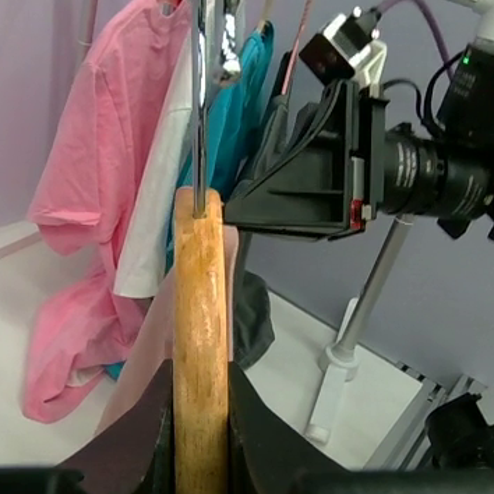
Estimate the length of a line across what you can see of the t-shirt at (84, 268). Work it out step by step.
Physical size: about 46.7 cm
Endpoints: (61, 417), (127, 6)
Apparent size = sqrt((127 - 61)^2 + (417 - 6)^2) = 416 px
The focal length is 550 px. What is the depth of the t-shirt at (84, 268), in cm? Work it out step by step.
Distance = focal length * physical size / apparent size = 550 * 46.7 / 416 = 61.7 cm
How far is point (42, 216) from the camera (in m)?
0.634
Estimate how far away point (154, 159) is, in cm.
58.5
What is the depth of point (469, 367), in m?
0.892
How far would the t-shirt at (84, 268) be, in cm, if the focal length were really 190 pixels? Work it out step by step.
Distance = focal length * physical size / apparent size = 190 * 46.7 / 416 = 21.3 cm
